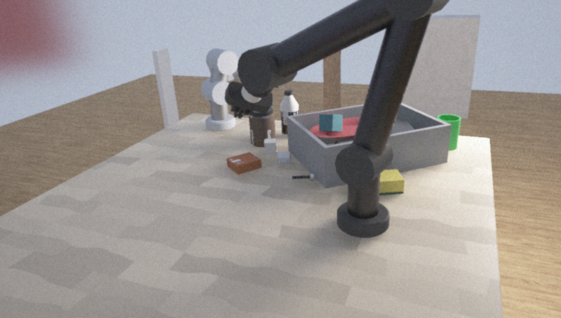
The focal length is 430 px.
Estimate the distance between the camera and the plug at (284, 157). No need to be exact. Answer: 1.3m
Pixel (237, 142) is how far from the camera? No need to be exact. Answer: 1.5m
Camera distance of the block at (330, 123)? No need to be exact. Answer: 1.3m
